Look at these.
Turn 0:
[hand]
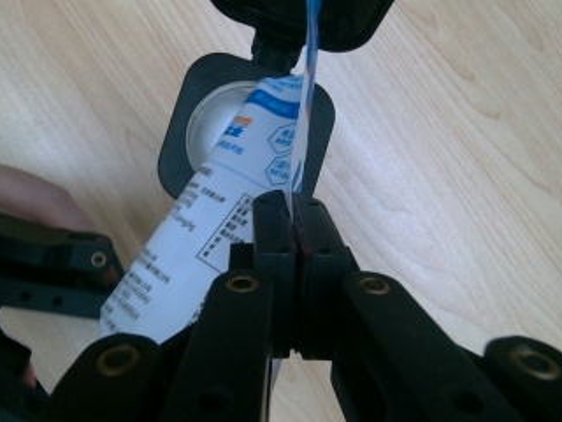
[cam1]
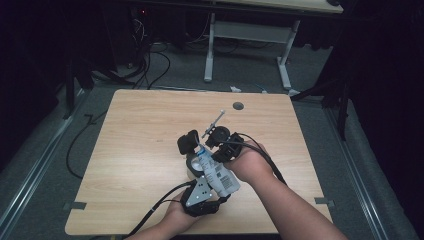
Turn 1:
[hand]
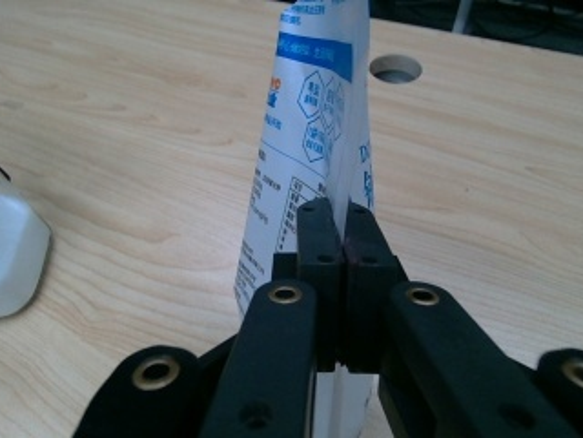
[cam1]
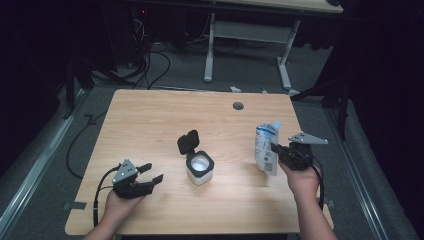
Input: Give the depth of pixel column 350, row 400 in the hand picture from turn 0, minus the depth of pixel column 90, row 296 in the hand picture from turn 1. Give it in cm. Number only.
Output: -18
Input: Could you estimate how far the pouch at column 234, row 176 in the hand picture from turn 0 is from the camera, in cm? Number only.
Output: 13
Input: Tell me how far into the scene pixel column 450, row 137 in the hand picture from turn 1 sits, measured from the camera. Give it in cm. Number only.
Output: 31
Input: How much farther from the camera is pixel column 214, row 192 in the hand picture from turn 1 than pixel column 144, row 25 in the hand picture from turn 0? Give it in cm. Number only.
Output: 4
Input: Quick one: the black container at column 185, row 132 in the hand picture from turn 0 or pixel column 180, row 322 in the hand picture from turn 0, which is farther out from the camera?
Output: black container at column 185, row 132 in the hand picture from turn 0
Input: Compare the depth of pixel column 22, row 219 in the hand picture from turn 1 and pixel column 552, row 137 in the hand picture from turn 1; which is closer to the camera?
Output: pixel column 22, row 219 in the hand picture from turn 1
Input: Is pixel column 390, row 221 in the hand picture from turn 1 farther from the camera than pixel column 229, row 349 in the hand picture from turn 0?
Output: Yes
